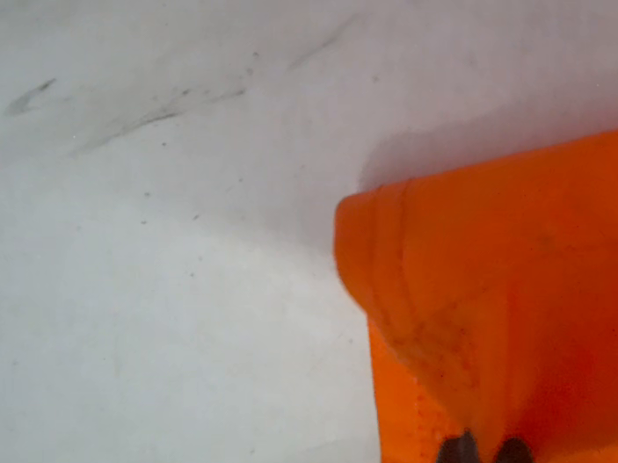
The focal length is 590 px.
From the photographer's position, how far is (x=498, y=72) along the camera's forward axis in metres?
0.092

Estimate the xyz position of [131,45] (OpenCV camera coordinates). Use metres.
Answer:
(-0.033, -0.035, 0.128)

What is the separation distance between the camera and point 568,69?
3.37 inches

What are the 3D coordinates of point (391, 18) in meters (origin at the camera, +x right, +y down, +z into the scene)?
(0.014, -0.034, 0.098)

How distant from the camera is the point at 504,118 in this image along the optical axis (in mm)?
95

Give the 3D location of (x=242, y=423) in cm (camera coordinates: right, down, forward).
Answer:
(-1.3, 4.1, 15.7)

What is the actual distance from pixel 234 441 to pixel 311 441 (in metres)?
0.021

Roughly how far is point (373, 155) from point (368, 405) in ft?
0.177

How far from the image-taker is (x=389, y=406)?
5.05 inches

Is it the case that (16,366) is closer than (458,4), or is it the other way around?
(458,4)

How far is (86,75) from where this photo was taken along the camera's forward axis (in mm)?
137

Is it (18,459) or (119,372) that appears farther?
(18,459)

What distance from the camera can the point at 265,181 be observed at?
0.411 feet

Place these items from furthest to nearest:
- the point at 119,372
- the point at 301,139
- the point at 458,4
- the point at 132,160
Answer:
the point at 119,372 → the point at 132,160 → the point at 301,139 → the point at 458,4

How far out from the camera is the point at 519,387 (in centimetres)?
9.3

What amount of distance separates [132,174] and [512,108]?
84 millimetres

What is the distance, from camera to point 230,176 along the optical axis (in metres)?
0.129

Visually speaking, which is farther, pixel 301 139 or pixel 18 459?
pixel 18 459

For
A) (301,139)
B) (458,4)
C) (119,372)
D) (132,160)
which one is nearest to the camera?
(458,4)

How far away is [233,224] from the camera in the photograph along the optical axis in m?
0.134

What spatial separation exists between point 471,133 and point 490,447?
0.154 feet

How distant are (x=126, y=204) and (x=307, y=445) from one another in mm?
64
